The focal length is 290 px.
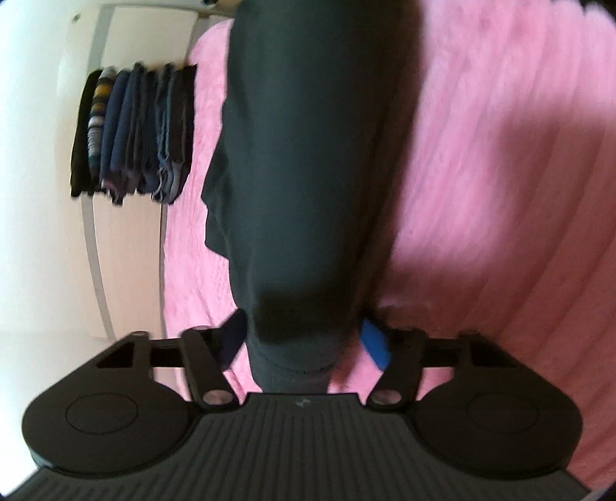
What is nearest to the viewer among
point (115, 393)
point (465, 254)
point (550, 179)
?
point (115, 393)

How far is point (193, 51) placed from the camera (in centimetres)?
70.0

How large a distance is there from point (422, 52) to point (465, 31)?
0.093 feet

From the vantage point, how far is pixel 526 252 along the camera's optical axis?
91 mm

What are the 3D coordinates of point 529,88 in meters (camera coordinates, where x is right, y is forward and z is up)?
(0.089, 0.077, 0.068)

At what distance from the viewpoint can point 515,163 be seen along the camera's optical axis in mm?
91

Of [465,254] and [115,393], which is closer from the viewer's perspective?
[115,393]

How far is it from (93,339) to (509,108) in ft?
6.158

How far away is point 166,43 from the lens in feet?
2.318

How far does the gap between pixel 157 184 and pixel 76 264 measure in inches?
30.63

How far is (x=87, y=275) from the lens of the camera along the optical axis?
1.079 meters

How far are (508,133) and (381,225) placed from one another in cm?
8.5

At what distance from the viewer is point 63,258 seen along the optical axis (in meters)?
0.972

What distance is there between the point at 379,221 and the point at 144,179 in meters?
0.719

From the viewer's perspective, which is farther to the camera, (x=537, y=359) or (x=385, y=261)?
(x=385, y=261)

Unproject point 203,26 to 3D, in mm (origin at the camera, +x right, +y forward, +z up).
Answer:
(-365, 725, 797)

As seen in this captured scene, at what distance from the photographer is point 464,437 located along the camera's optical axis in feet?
0.158

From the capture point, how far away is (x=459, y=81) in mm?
104

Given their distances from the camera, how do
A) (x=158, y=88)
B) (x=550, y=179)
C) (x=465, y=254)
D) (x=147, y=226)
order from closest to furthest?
(x=550, y=179) < (x=465, y=254) < (x=158, y=88) < (x=147, y=226)

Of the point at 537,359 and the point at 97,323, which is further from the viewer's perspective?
the point at 97,323

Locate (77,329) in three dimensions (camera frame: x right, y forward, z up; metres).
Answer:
(-1.295, 1.213, -0.408)

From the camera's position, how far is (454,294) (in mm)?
122

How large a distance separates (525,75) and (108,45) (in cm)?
112.8
